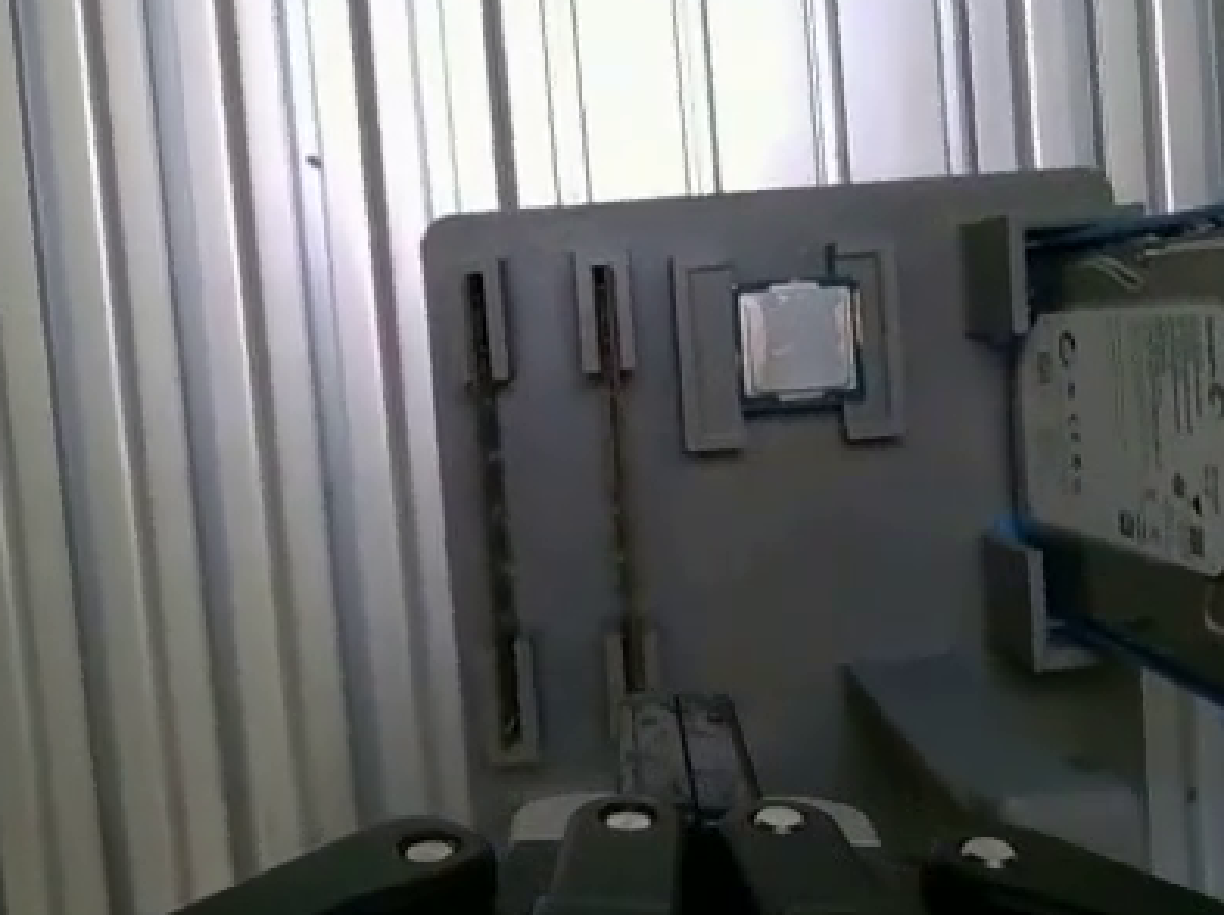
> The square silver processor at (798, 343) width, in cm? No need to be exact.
Something like 3 cm.
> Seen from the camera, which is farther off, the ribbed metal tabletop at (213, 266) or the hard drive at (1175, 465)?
The ribbed metal tabletop is more distant.
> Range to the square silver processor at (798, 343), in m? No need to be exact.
Its depth is about 0.35 m.
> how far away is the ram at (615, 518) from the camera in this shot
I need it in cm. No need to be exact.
Somewhere near 36 cm.
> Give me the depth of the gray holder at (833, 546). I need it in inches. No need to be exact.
Around 14 in.
